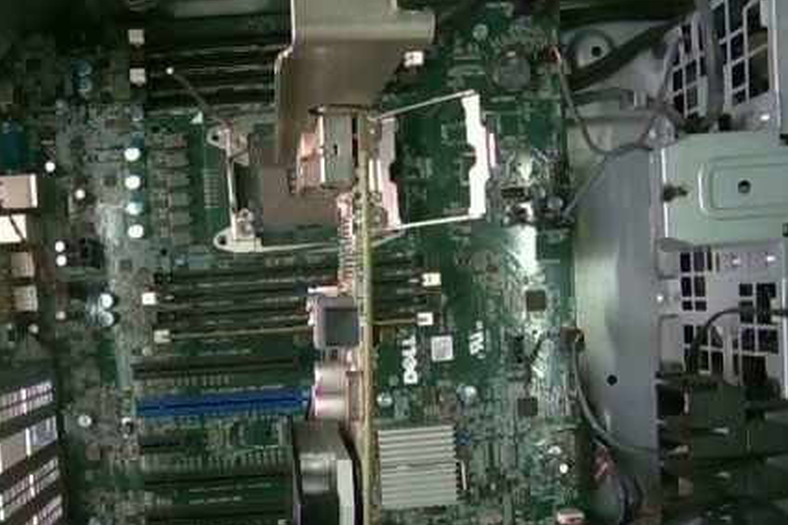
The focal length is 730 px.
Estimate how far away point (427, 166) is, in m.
0.395
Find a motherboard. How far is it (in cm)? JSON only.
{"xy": [171, 262], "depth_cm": 39.6}
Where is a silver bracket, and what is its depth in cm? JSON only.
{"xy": [727, 188], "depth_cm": 31.7}
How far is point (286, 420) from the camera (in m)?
0.400
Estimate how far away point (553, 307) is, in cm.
39.9
